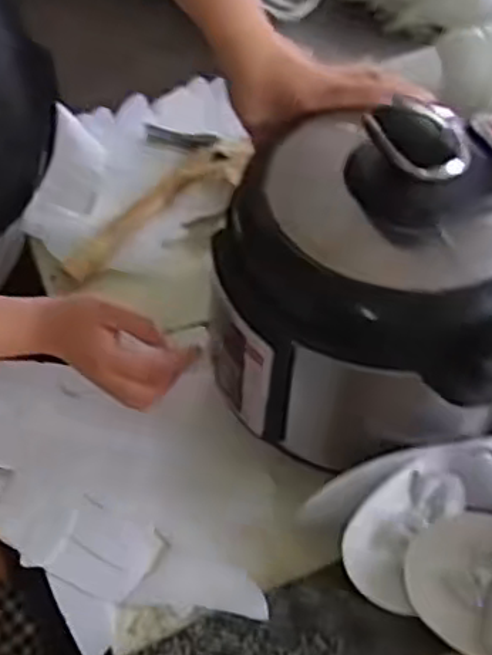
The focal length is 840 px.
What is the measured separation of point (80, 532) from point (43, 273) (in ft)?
0.973

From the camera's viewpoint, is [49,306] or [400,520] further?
[49,306]

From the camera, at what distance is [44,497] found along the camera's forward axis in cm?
70.0

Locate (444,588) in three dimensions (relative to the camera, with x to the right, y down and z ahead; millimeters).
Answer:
(147, 195, 619)

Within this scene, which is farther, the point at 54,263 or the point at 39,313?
the point at 54,263

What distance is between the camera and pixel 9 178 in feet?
2.441

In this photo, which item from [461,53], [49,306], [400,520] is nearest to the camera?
[400,520]

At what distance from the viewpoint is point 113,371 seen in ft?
2.298

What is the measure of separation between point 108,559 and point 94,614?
0.158 feet

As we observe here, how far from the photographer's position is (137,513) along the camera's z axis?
697 millimetres

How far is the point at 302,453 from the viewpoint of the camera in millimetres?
702

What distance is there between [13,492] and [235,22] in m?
0.425

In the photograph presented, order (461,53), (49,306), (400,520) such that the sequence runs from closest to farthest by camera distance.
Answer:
(400,520) → (49,306) → (461,53)

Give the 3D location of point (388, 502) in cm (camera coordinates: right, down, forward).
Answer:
(10.7, 13.2, 62.9)

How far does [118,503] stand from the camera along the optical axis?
700mm

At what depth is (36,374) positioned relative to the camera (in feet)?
2.567

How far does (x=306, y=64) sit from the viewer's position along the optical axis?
2.207ft

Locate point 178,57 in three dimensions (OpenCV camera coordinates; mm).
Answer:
(-91, -349, 1128)

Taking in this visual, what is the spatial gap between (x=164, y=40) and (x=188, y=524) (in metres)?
0.700

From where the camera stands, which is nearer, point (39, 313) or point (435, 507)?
point (435, 507)

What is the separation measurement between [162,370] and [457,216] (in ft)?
0.848

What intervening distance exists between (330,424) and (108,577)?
0.221m

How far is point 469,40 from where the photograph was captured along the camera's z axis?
2.595 ft
